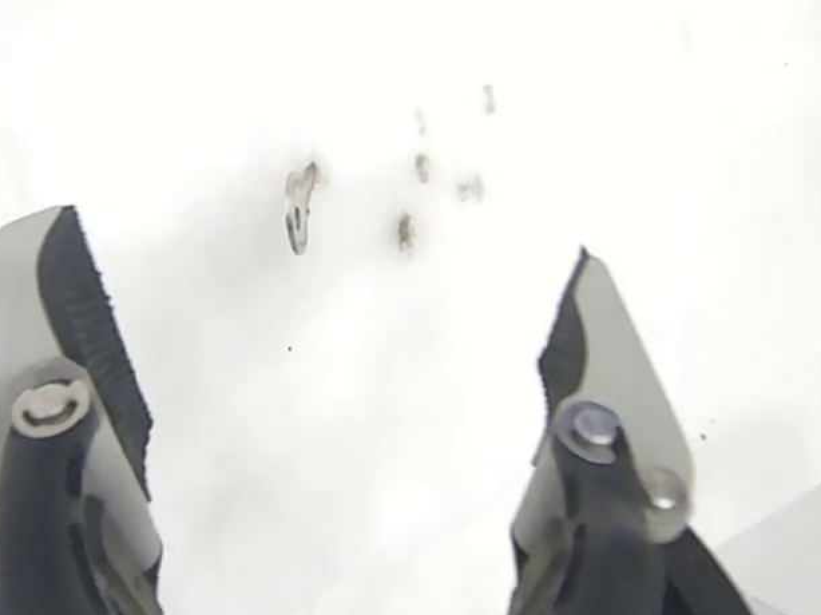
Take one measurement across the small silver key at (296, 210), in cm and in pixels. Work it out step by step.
Real size: about 2.2 cm
Edge pixels: (289, 244), (306, 163)
Size in pixels = sqrt((306 - 289)^2 + (244 - 163)^2) = 83 px
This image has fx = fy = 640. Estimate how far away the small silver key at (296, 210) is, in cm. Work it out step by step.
Depth = focal length * real size / size in pixels = 640 * 2.2 / 83 = 17.0 cm
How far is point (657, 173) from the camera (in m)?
0.224
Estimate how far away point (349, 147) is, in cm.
17.5
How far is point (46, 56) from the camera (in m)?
0.141
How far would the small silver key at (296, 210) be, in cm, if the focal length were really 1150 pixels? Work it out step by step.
Depth = focal length * real size / size in pixels = 1150 * 2.2 / 83 = 30.5 cm
